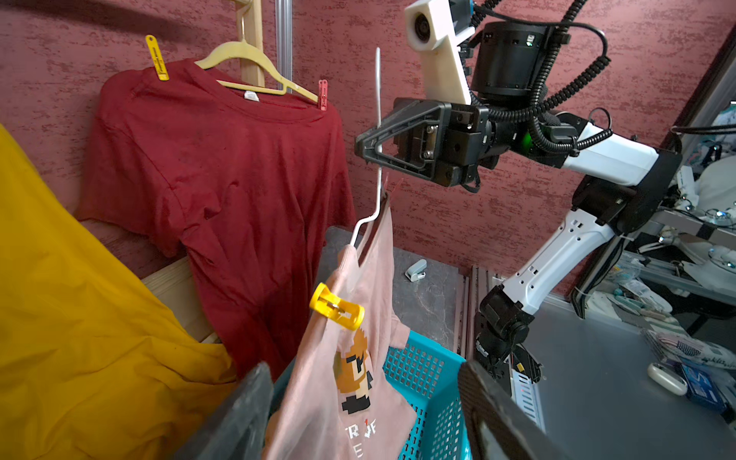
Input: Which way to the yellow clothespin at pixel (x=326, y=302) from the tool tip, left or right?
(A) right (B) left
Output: (B)
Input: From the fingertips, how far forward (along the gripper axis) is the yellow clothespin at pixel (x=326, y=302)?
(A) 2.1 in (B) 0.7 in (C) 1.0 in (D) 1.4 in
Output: (A)
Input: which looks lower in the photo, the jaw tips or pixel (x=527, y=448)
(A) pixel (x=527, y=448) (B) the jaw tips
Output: (A)
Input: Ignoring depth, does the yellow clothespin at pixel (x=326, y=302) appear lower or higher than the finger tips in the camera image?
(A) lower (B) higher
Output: (B)
